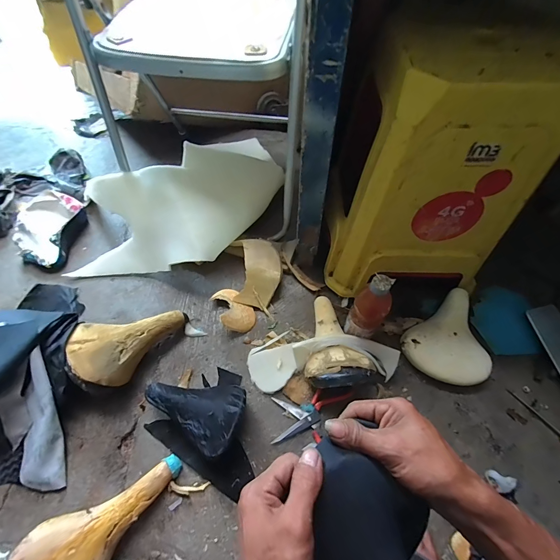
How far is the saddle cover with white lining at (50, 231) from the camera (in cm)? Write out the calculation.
Edge pixels: (64, 193), (25, 263)
Actual size: about 21.7 cm
Apparent size = sqrt((64 - 25)^2 + (263 - 193)^2) = 80 px
Focal length: about 310 px
Depth = focal length * actual size / apparent size = 310 * 21.7 / 80 = 84.1 cm
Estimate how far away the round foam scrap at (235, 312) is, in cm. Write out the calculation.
Edge pixels: (224, 289), (246, 333)
Actual size: about 11.6 cm
Apparent size = sqrt((246 - 224)^2 + (333 - 289)^2) = 49 px
Depth = focal length * actual size / apparent size = 310 * 11.6 / 49 = 73.4 cm
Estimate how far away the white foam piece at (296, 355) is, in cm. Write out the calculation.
Edge pixels: (247, 369), (400, 352)
Actual size: about 32.1 cm
Apparent size = sqrt((400 - 247)^2 + (369 - 352)^2) = 154 px
Depth = focal length * actual size / apparent size = 310 * 32.1 / 154 = 64.6 cm
